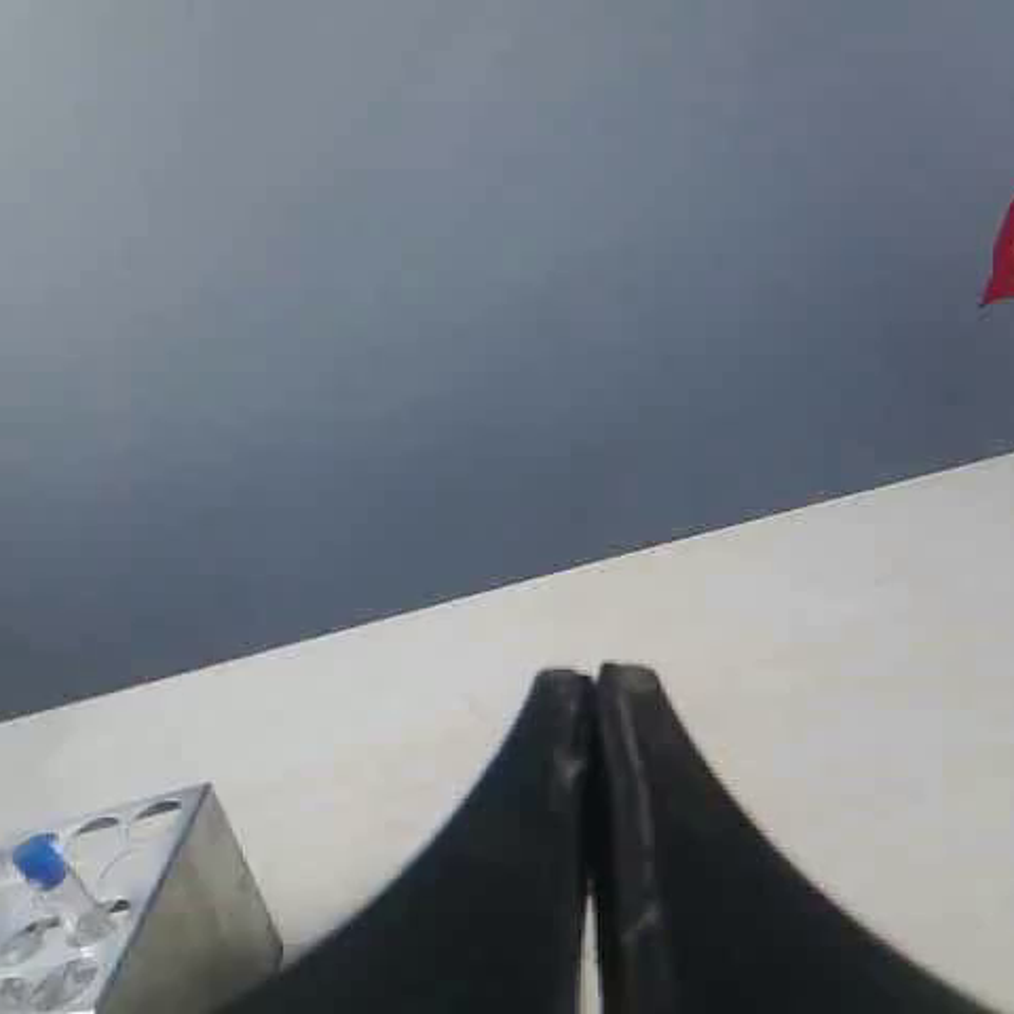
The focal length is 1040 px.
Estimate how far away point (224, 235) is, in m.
0.800
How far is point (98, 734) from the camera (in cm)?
69.0
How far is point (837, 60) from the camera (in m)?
0.827
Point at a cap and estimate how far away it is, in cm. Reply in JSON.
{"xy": [39, 860], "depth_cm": 35.5}
